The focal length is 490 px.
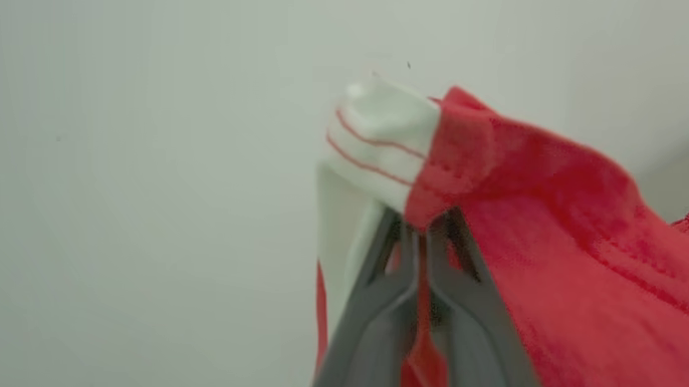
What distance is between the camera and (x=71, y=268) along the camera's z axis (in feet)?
1.499

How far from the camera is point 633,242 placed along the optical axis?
10.8cm

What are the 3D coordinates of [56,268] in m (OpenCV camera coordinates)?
(-0.245, 0.064, 0.452)

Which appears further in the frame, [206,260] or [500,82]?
[500,82]

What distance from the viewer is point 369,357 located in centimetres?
7.1

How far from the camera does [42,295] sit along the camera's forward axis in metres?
0.450

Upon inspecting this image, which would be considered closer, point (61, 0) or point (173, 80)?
point (61, 0)

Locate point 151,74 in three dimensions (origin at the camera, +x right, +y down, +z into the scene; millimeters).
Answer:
(-170, -106, 451)

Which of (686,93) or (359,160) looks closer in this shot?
(359,160)

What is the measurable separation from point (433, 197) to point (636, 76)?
0.950 metres

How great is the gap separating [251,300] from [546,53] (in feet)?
1.796

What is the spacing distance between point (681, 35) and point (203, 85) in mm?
940

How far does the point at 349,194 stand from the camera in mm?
102

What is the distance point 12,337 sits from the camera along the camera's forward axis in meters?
0.447

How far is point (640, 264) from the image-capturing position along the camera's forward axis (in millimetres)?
108

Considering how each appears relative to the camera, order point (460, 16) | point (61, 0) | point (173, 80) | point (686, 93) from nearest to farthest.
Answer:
1. point (61, 0)
2. point (173, 80)
3. point (460, 16)
4. point (686, 93)

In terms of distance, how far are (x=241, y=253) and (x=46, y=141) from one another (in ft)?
0.665

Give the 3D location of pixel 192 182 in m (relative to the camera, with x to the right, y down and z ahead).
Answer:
(-0.145, -0.011, 0.493)

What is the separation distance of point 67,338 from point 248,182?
0.689 ft

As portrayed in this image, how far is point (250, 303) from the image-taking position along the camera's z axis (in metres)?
0.554

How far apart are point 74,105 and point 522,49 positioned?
559 millimetres

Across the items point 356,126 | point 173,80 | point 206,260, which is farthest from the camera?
point 206,260

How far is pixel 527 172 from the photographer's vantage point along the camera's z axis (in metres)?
0.101
